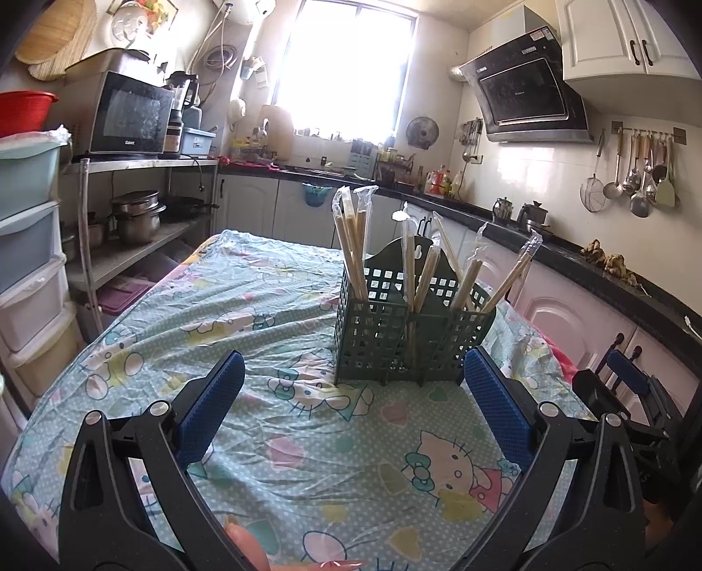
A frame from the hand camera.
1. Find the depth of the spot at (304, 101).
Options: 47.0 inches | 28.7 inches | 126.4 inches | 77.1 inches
77.1 inches
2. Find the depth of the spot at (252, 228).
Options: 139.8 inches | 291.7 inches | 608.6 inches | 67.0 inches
67.0 inches
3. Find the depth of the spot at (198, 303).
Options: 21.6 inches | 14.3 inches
14.3 inches
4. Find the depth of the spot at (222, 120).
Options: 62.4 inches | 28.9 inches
62.4 inches
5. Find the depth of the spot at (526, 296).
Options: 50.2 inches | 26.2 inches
26.2 inches
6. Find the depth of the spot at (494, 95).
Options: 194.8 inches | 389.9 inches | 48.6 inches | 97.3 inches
48.6 inches
